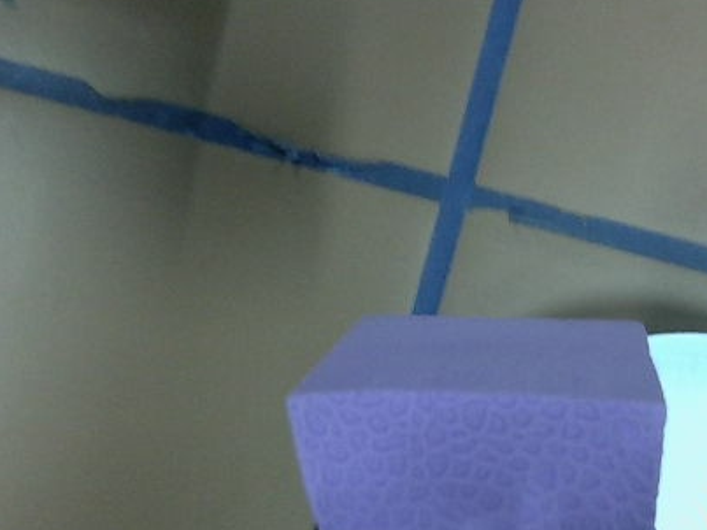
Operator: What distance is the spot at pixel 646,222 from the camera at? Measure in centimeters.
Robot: 29.6
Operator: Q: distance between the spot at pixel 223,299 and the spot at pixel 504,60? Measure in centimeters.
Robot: 13.6
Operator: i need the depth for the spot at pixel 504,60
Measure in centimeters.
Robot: 28.9
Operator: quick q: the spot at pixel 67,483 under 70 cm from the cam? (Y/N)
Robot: Y
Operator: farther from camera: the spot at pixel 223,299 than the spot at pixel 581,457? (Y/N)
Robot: Y
